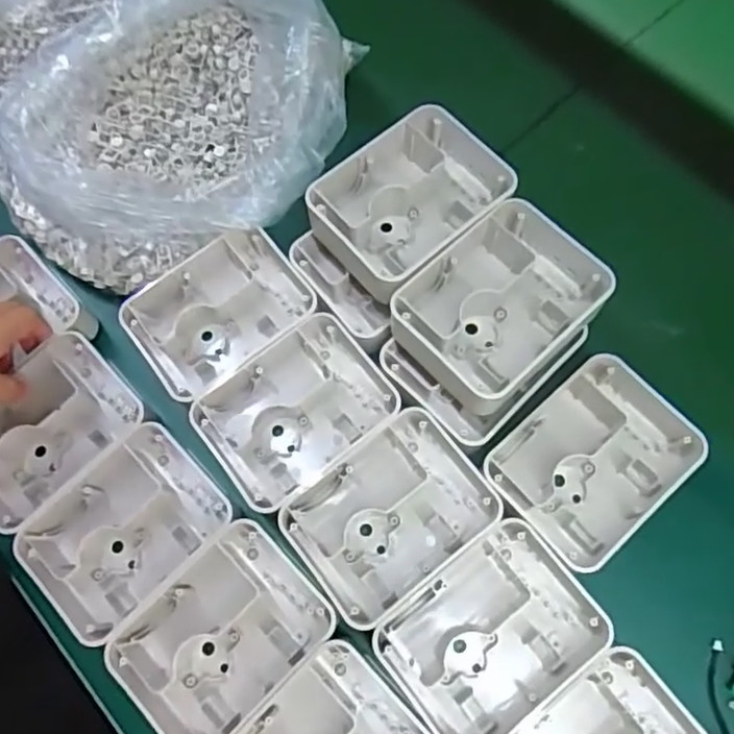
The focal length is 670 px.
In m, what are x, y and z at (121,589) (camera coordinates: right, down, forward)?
(-0.173, 0.156, 0.472)

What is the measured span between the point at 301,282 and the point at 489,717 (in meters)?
0.323

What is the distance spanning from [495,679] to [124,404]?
1.092 ft

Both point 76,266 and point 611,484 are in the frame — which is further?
point 76,266

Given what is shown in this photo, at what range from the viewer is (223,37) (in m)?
0.579

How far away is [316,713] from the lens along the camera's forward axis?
44.3 centimetres

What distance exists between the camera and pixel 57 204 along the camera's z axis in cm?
50.8

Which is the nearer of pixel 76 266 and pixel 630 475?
pixel 630 475

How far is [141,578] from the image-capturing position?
0.480m

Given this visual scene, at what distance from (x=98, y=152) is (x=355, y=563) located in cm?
38.3

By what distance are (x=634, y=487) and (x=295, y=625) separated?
0.254 m

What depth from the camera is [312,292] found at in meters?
0.494

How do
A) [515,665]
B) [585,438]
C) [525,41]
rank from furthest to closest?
[525,41]
[585,438]
[515,665]

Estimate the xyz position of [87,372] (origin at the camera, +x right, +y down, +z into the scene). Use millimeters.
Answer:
(-219, 4, 525)

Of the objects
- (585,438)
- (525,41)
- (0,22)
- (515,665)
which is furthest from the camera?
(525,41)

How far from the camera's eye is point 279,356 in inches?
19.84

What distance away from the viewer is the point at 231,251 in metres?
0.525

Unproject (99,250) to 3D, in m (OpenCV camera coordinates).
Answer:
(-0.210, -0.091, 0.526)

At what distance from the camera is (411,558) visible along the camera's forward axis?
0.468 m

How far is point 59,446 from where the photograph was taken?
1.660ft

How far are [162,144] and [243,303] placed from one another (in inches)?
6.61

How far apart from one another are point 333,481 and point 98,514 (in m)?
0.174
